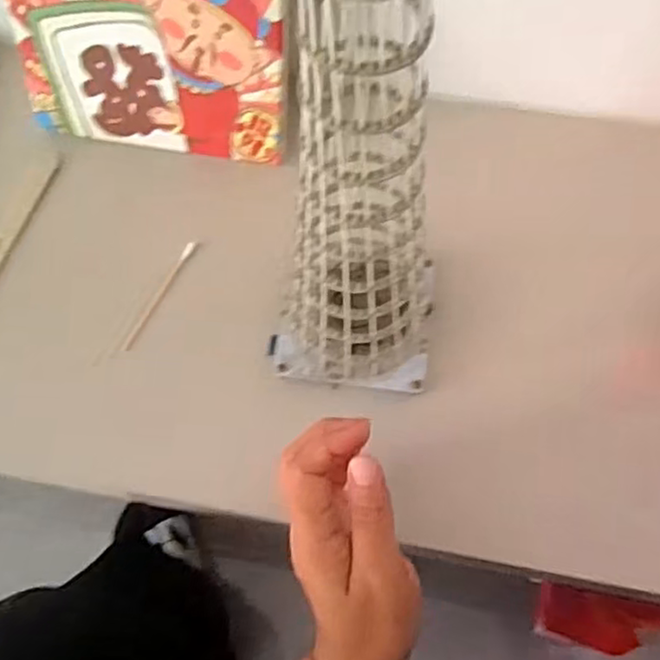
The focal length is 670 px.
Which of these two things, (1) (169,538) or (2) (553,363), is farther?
(1) (169,538)

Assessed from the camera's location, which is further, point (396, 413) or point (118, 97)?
point (396, 413)

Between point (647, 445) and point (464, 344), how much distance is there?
0.157 metres

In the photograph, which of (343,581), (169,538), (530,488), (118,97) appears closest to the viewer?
(343,581)

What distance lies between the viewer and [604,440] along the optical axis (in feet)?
1.731

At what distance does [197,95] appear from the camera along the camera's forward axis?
1.555ft

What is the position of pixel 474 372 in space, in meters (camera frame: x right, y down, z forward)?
(0.117, 0.034, 0.543)

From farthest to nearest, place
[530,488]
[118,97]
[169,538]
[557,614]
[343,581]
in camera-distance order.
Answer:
[169,538], [557,614], [530,488], [118,97], [343,581]

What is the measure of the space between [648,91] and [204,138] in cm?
34.1

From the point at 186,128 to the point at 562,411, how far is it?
0.364 metres

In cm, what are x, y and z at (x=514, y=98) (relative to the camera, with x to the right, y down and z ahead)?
(14.6, -18.4, 52.8)

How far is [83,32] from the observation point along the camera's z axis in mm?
456

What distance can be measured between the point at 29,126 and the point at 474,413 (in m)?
0.414

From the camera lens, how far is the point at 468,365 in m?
0.543

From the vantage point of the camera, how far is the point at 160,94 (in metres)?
0.477

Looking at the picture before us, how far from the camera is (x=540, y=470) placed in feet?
1.749

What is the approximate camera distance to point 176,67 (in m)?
0.461

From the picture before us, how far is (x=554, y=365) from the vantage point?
53.7 centimetres

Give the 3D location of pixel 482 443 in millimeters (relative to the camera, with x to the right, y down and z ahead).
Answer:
(123, 91, 542)

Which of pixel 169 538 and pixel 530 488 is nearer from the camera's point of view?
pixel 530 488

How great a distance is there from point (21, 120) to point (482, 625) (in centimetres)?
69.9

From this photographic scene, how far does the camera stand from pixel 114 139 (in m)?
0.514

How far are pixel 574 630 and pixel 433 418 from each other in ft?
0.982
